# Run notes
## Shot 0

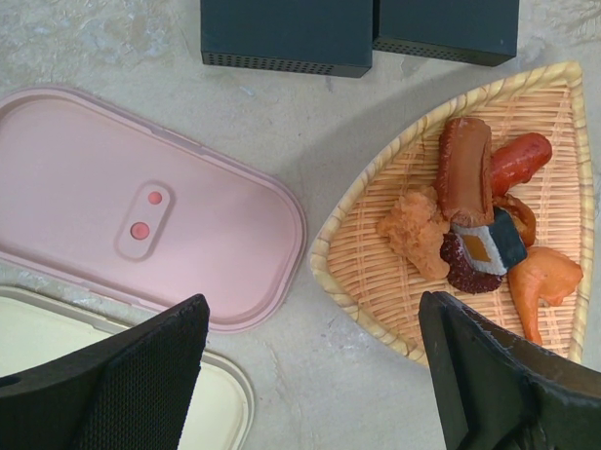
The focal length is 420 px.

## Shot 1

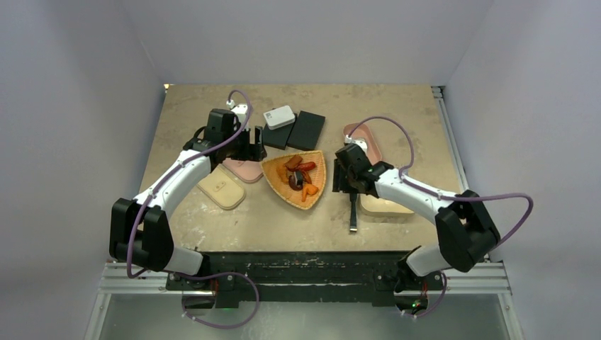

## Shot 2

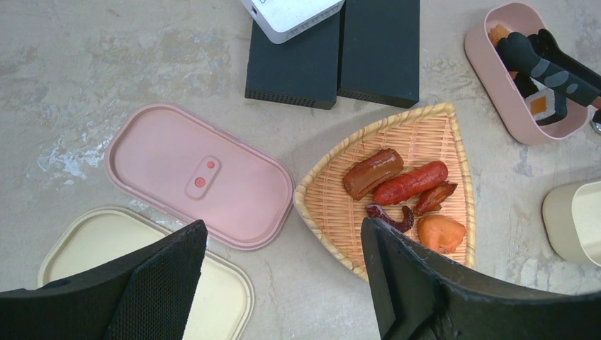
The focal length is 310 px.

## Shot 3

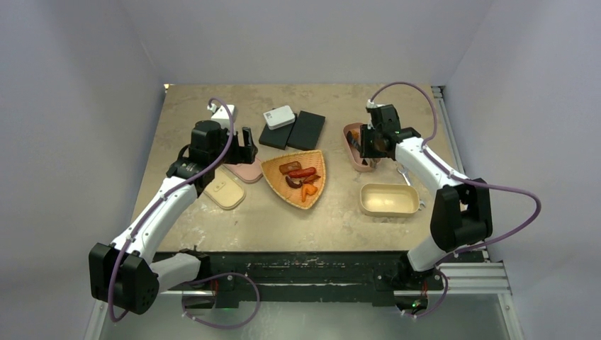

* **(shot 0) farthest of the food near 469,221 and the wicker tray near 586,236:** The wicker tray
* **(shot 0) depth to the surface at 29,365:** 25.2 centimetres
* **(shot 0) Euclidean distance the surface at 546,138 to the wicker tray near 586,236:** 7.9 centimetres
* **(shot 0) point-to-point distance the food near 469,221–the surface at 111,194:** 20.5 centimetres
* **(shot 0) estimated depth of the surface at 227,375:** 27.1 centimetres
